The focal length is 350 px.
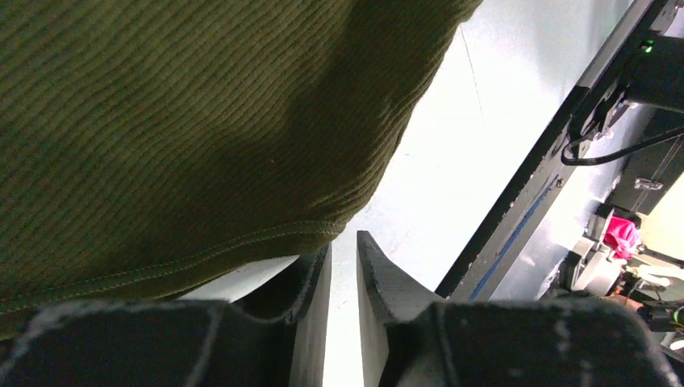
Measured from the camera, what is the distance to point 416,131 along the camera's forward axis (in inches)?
6.48

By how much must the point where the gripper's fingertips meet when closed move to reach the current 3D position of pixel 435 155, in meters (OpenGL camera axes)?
(0.051, 0.040, -0.037)

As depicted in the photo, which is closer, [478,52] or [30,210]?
[30,210]

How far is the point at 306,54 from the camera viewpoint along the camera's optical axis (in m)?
0.094

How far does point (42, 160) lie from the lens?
0.223 ft

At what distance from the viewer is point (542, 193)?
14.01 inches

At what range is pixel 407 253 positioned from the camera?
0.216 meters

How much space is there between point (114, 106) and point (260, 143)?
0.035 m

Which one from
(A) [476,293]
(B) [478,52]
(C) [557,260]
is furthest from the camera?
(C) [557,260]

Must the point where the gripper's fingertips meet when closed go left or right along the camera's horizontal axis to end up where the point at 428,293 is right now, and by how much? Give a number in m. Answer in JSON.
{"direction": "right", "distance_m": 0.022}

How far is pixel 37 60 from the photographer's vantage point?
6.2 cm

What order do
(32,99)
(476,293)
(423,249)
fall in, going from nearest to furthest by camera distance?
(32,99)
(423,249)
(476,293)

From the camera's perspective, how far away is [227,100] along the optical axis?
85 millimetres

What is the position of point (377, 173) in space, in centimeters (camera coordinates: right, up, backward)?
(1.1, 0.7, -11.5)

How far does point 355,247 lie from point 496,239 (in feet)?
0.668

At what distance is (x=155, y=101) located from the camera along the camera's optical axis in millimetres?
76

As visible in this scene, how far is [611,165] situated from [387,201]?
631 millimetres

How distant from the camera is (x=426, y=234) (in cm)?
22.1

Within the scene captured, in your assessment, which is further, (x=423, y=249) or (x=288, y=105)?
(x=423, y=249)

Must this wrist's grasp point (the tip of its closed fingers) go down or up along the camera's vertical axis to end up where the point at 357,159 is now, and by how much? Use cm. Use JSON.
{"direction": "up", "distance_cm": 3.0}

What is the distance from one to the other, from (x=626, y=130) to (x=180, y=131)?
582mm

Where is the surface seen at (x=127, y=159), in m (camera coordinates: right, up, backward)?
(-0.049, 0.008, -0.078)

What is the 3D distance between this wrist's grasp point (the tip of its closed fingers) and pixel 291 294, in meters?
0.070

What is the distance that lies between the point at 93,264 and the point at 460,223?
224mm

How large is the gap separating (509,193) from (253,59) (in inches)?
10.99

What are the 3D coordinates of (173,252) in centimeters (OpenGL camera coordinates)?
(-4.7, -1.6, -9.5)

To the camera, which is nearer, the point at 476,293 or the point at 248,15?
the point at 248,15
